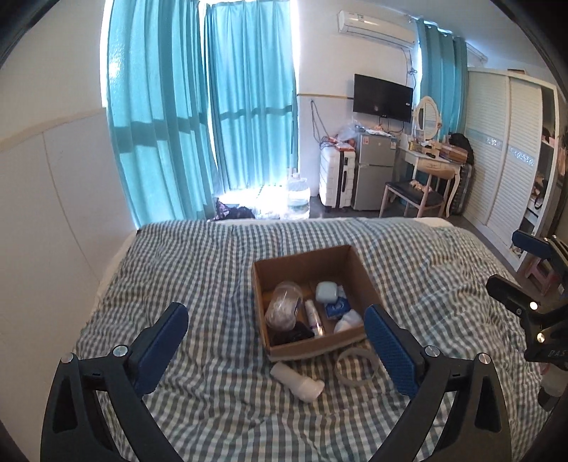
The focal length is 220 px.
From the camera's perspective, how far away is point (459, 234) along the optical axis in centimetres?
62.1

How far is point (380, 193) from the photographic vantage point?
200.4 centimetres

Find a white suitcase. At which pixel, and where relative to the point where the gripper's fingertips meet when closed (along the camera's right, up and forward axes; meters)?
(335, 179), offset (0.563, 0.633, 1.794)

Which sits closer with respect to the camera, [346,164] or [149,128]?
[149,128]

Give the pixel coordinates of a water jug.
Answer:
(298,194)

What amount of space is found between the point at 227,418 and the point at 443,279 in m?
0.516

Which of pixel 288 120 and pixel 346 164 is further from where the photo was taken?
pixel 288 120

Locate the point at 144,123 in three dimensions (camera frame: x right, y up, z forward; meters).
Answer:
(-0.700, 0.644, 0.889)

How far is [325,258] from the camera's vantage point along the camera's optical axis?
467 mm

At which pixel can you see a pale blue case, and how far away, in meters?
(326,291), 0.445 meters

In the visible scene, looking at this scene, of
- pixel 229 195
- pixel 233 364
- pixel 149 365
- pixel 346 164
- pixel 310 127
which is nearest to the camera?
pixel 149 365

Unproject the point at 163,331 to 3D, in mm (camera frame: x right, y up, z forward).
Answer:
(-48, -38, 80)

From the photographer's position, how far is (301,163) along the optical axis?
7.436 feet

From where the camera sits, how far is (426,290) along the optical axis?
406 millimetres

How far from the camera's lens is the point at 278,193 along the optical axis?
200.0 centimetres

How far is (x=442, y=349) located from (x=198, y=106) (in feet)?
7.301

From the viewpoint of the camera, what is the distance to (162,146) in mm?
1101

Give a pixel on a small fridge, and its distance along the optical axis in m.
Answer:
[374,171], 1.873 m

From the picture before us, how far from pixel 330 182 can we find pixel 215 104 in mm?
1430

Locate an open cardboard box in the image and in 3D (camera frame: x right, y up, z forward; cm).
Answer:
(349, 256), at (16.3, -2.7, 46.2)

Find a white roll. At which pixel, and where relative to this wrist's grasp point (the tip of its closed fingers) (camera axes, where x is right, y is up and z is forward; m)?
(296, 381), offset (0.038, -0.201, 0.192)

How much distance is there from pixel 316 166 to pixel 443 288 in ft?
6.940

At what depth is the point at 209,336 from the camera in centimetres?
40.4
